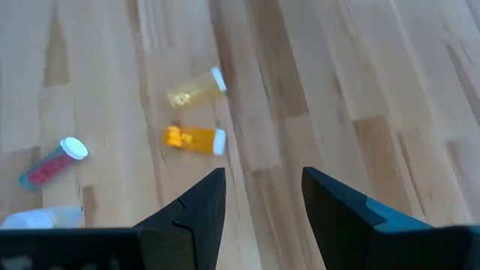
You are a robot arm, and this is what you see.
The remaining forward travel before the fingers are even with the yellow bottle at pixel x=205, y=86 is 7.5 inches.
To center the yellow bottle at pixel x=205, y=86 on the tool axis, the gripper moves 2.2 inches left and 0.3 inches up.
